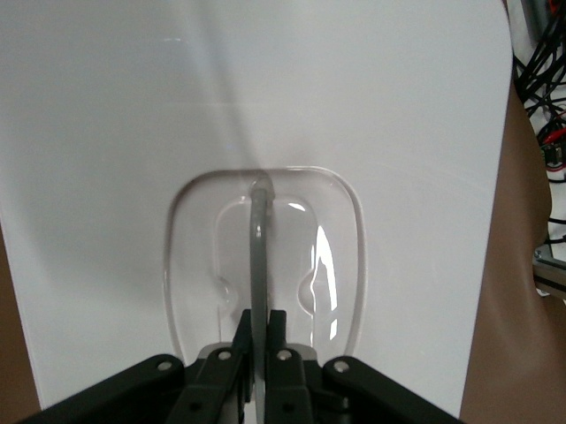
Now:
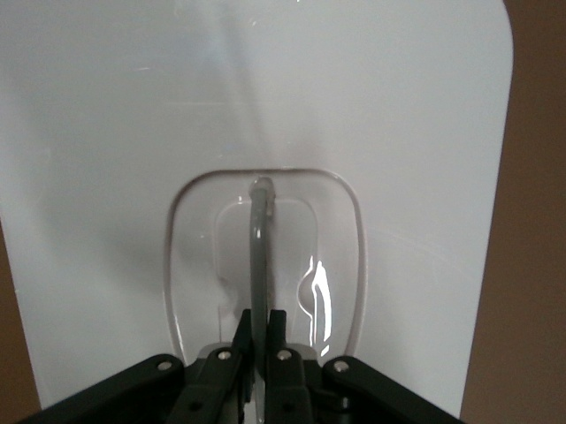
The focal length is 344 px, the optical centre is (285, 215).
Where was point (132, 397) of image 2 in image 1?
on the gripper
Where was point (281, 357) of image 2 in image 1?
on the gripper
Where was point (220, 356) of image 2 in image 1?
on the gripper
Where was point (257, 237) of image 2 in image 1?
moved
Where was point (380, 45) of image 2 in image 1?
out of view
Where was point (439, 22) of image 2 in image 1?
out of view
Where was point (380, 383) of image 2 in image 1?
on the gripper
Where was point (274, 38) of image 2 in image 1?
out of view
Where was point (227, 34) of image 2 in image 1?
out of view
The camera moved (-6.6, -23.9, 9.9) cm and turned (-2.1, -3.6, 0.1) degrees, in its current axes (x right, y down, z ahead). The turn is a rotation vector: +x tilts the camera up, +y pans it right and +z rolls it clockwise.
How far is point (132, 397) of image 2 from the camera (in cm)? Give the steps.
Same point in image 1: it moves with the camera, so can't triangulate
Estimated depth ≈ 9.7 cm
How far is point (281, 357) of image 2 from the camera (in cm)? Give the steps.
Same point in image 1: it moves with the camera, so can't triangulate
Estimated depth ≈ 11.7 cm
